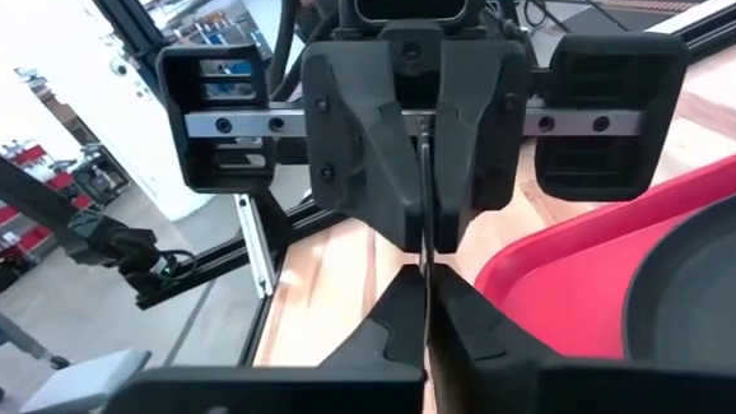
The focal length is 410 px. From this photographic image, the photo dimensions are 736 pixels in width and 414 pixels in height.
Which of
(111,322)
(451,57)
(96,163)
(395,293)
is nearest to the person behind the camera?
(395,293)

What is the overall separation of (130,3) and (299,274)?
0.369 m

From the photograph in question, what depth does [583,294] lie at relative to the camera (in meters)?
0.290

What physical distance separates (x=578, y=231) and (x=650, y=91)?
19.3 cm

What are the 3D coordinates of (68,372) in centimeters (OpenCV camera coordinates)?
(-49.0, 27.1, 67.3)

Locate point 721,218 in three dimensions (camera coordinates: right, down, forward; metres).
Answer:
(0.218, 0.007, 0.249)

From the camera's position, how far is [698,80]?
0.450 metres

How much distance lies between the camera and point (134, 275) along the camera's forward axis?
24.39 inches

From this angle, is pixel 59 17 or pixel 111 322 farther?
pixel 59 17

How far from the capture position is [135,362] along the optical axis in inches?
24.87

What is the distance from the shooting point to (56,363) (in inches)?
90.70

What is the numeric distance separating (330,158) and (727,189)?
31.7 cm

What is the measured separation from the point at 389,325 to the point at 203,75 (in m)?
0.132

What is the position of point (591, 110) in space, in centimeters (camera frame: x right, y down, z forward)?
(8.5, -3.7, 15.7)

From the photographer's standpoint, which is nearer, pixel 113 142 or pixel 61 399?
pixel 61 399

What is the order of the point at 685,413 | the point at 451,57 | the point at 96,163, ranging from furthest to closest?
the point at 96,163, the point at 451,57, the point at 685,413

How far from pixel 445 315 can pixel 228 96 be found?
0.127 meters

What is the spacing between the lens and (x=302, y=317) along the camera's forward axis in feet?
1.422

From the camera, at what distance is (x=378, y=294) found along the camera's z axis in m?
0.407

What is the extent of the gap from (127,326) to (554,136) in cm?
266.8

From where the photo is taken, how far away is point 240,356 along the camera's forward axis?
0.426 metres

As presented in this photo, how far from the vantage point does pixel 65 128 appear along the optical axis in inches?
153.82
